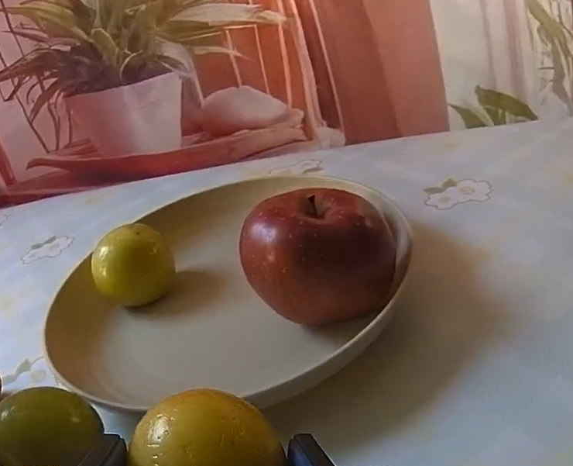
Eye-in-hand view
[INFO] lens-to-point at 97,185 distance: 26.0 inches.
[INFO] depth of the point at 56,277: 15.2 inches.
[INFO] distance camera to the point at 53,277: 15.2 inches.
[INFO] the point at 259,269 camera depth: 9.9 inches.
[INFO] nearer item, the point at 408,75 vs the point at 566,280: The point at 566,280.
